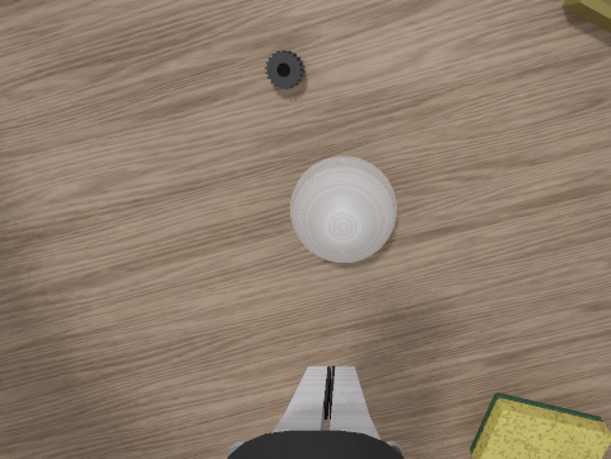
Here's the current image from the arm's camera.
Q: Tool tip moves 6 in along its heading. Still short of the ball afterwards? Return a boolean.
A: False
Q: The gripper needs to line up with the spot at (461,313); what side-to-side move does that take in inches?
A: Right 3.4 in
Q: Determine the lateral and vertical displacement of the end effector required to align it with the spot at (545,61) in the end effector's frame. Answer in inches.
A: Right 5.1 in; up 3.8 in
